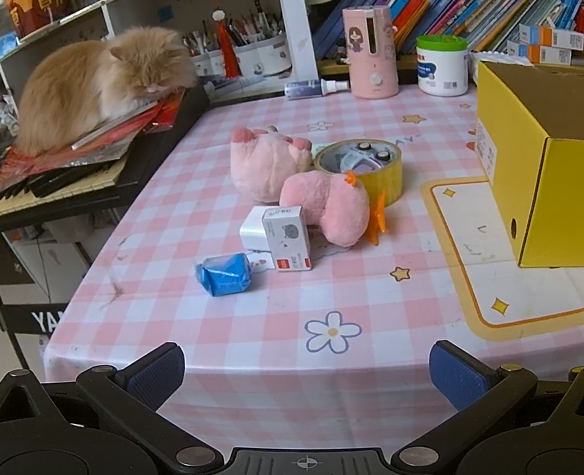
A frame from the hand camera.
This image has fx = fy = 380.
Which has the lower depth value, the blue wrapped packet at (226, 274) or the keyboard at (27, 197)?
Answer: blue wrapped packet
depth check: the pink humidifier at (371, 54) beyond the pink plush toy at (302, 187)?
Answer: Yes
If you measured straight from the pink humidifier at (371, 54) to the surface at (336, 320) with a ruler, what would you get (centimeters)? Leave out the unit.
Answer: 49.5
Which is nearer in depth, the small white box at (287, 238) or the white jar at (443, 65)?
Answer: small white box
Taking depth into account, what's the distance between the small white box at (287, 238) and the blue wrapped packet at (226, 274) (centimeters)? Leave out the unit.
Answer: 5.9
